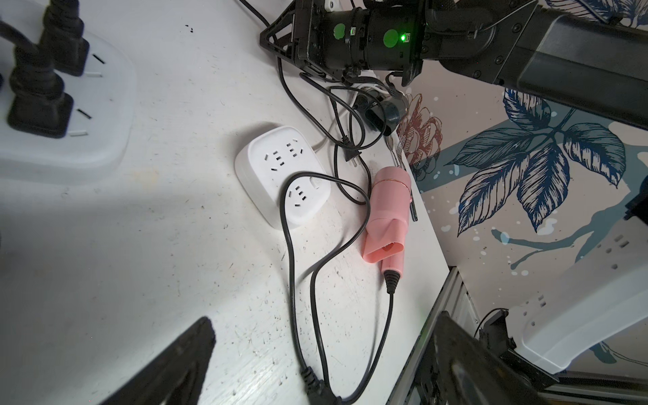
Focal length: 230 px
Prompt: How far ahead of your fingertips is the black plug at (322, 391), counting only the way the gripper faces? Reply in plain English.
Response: Roughly 47 mm.

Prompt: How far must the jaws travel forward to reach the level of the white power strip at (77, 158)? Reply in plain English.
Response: Around 61 mm to go.

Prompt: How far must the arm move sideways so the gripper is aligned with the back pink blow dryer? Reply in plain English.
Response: Estimate: 94 mm to the right.

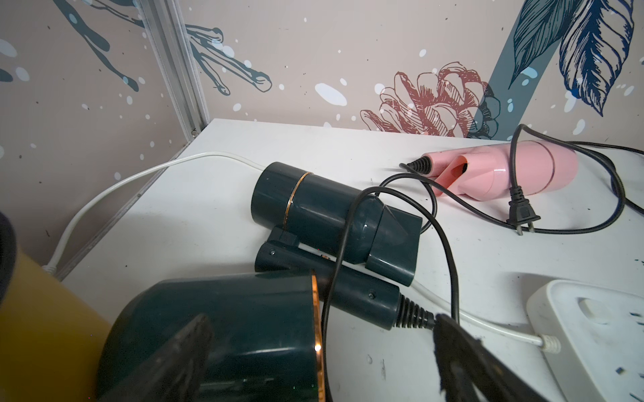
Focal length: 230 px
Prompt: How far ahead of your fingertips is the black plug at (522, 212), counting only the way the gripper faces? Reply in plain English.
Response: Roughly 158 mm.

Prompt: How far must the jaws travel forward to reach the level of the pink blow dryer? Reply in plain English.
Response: Around 183 mm to go.

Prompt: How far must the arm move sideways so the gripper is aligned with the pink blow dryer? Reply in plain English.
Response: Estimate: 174 mm to the right.

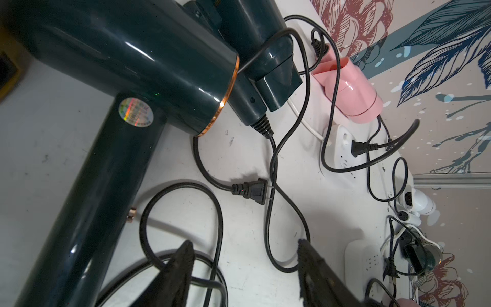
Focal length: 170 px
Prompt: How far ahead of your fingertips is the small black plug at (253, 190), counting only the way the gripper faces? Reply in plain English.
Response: Roughly 94 mm.

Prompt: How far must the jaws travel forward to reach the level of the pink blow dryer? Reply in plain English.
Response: Around 266 mm to go.

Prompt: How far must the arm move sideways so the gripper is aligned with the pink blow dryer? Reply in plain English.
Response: Estimate: 216 mm to the right.

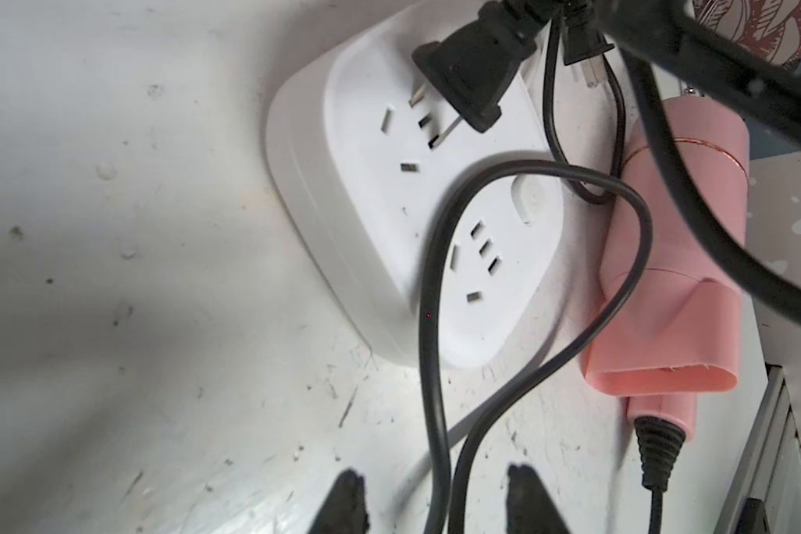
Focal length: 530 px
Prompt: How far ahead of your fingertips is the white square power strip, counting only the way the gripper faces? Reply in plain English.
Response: Roughly 60 mm.

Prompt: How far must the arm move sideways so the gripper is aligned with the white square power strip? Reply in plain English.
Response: Estimate: 16 mm to the left.

